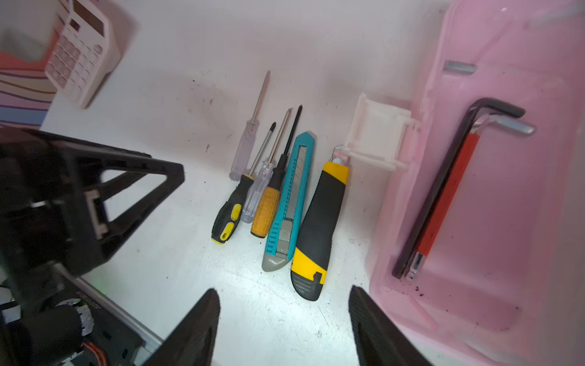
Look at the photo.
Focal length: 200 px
To move the pink tool box at (492, 301) off the picture by the shortest route, should it be slid right or left?
Right.
A hand reaching in from which edge of the photo is more likely to knock the pink tool box at (492, 301), left or right?
Right.
